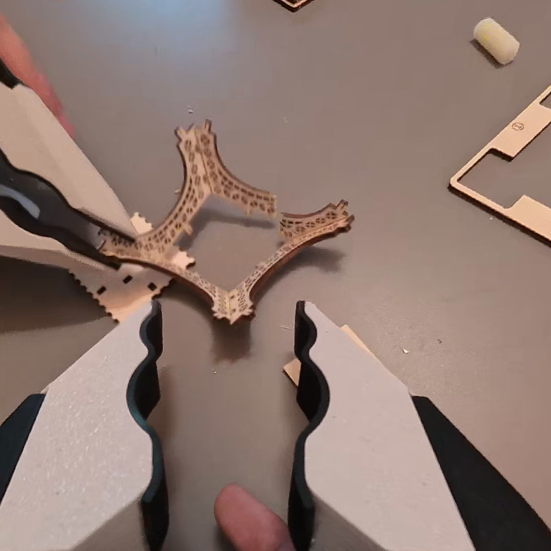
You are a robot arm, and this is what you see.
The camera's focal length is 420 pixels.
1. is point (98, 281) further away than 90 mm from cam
yes
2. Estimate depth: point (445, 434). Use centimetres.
around 8.2 cm
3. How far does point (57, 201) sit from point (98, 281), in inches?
around 2.4 in
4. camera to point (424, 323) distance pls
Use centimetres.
around 17.6 cm
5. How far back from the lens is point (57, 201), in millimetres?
around 226 mm
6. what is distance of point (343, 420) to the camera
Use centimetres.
around 8.4 cm
